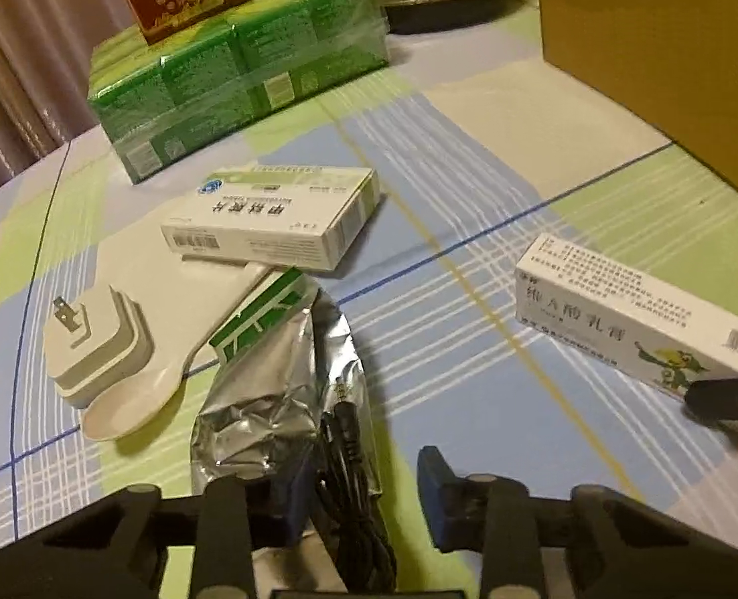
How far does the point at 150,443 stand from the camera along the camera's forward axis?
0.750 feet

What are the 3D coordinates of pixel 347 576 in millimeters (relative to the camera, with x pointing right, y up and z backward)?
(-7, -84, -135)

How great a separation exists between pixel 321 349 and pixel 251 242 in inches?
4.08

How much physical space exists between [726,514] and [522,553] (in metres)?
0.144

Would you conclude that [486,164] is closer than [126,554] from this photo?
No

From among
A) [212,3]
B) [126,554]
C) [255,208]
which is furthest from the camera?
[212,3]

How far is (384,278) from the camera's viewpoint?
266 mm

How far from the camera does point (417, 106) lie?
1.235 feet

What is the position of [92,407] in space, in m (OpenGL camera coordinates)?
(-0.153, -0.057, -0.241)

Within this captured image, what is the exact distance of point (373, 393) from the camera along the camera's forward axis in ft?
0.728

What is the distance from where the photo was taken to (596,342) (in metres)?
0.201

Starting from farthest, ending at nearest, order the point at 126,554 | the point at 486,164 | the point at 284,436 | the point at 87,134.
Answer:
the point at 87,134 > the point at 486,164 > the point at 284,436 > the point at 126,554

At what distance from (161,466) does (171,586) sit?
62mm

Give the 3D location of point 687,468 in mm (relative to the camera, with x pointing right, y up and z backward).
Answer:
(128, -65, -163)

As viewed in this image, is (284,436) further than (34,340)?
No

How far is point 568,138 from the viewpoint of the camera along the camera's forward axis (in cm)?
31.6

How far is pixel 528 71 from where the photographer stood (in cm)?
38.9

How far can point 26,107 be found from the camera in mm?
1045

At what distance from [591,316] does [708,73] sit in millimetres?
191

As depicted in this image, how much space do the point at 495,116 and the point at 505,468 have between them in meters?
0.264

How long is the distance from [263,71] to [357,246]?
0.210m

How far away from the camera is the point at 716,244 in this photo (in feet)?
0.758

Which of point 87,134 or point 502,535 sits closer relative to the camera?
point 502,535
